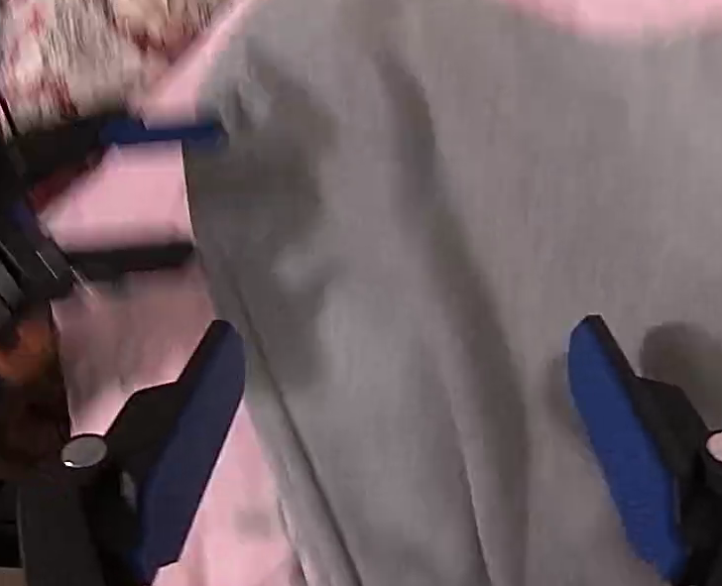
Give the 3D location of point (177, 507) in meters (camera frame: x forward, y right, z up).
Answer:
(0.091, -0.029, -0.035)

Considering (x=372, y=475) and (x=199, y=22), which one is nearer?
(x=372, y=475)

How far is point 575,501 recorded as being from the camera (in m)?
0.151

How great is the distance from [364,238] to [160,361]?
15.3 cm

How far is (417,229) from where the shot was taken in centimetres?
20.7

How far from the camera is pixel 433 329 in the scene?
19.5cm

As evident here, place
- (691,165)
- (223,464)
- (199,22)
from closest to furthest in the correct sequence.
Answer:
(691,165) → (223,464) → (199,22)

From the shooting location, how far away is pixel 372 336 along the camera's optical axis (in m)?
0.214

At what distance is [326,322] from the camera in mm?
231

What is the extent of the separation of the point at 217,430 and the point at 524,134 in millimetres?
142

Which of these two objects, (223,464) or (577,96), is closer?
(577,96)

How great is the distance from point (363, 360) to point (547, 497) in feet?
0.272

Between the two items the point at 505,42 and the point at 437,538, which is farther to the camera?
the point at 505,42

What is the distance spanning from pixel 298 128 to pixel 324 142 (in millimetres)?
22

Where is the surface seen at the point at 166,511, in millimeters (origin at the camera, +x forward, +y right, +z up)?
(87, -30, -34)

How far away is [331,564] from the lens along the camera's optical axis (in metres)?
0.188

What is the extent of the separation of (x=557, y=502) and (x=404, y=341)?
0.075 meters

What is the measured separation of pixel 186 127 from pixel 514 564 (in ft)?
0.737

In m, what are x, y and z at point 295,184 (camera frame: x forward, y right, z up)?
(0.262, -0.029, 0.047)

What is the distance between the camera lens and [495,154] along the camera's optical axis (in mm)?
201

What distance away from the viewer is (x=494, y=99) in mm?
208

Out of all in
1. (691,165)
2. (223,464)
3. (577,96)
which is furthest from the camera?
(223,464)

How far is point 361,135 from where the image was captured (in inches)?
9.24
